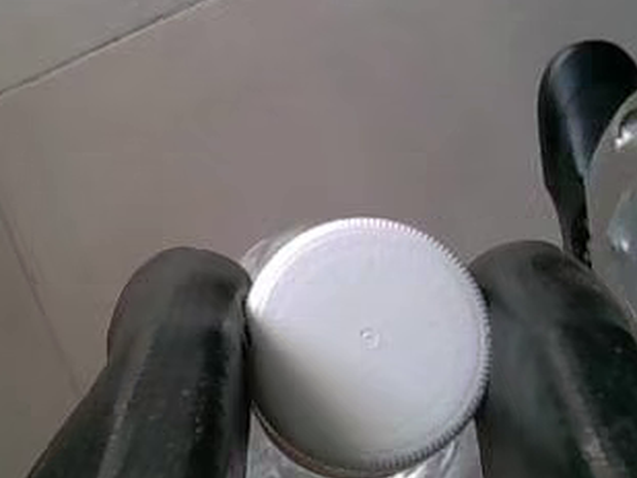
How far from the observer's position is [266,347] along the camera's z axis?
3.35 inches

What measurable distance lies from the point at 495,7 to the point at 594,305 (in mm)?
533

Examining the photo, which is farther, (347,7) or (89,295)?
(89,295)

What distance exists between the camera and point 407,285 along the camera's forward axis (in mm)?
86

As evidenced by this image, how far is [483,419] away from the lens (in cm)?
8.6

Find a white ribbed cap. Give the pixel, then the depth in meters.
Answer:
(370,343), 0.085 meters

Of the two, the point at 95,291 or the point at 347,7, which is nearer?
the point at 347,7

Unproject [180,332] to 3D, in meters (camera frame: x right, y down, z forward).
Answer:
(-0.012, 0.008, 0.074)

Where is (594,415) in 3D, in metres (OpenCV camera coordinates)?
(0.022, 0.014, 0.066)

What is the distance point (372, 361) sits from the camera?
85 millimetres

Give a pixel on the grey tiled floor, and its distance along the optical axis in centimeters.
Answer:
(252, 3), 60.9 centimeters

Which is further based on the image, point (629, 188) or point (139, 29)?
point (139, 29)

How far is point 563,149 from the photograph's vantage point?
51.4cm

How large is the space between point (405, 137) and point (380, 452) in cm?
53.0

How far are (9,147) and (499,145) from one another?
38.4cm

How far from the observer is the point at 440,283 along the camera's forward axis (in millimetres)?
86

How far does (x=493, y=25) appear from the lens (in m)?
0.576

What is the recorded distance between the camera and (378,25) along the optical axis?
0.593m
